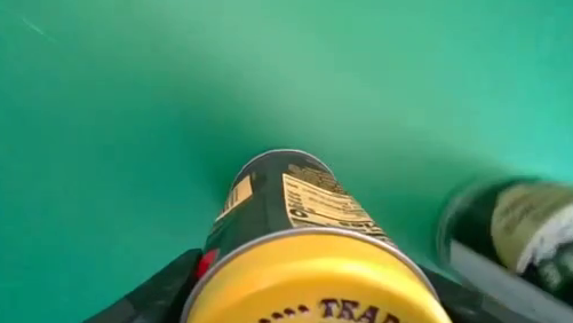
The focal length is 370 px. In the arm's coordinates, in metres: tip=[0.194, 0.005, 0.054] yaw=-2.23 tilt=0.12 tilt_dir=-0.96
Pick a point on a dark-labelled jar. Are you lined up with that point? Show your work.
Dark-labelled jar: at (535, 243)
Going straight down, the gripper lands at: (295, 266)
Offset right in the picture ≈ 0.092 m
Offset up in the picture ≈ -0.001 m
Picture right, in the arm's axes = (cos(yaw), sin(yaw)) = (cos(-2.23), sin(-2.23)) = (-0.612, -0.790)
Picture up, in the arm's axes = (-sin(yaw), cos(yaw)) = (0.790, -0.612)
Move = offset right × picture right + offset up × picture up = 0.092 × (-0.612, -0.790) + (-0.001) × (0.790, -0.612) = (-0.057, -0.072) m
Goal = tip + move = (0.194, 0.005) + (-0.057, -0.072) = (0.137, -0.067) m
Distance to move = √((-0.057)² + (-0.072)²) = 0.092 m
Lined up (within 0.02 m)? 0.092 ≥ 0.02, so no
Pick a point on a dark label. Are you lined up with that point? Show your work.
Dark label: at (267, 207)
Going straight down, the gripper lands at: (295, 266)
Offset right in the picture ≈ -0.010 m
Offset up in the picture ≈ 0.024 m
Picture right, in the arm's axes = (cos(yaw), sin(yaw)) = (cos(-2.23), sin(-2.23)) = (-0.612, -0.790)
Picture up, in the arm's axes = (-sin(yaw), cos(yaw)) = (0.790, -0.612)
Move = offset right × picture right + offset up × picture up = -0.010 × (-0.612, -0.790) + 0.024 × (0.790, -0.612) = (0.025, -0.007) m
Goal = tip + move = (0.194, 0.005) + (0.025, -0.007) = (0.219, -0.002) m
Distance to move = √(0.025² + (-0.007)²) = 0.026 m
Lined up (within 0.02 m)? 0.026 ≥ 0.02, so no
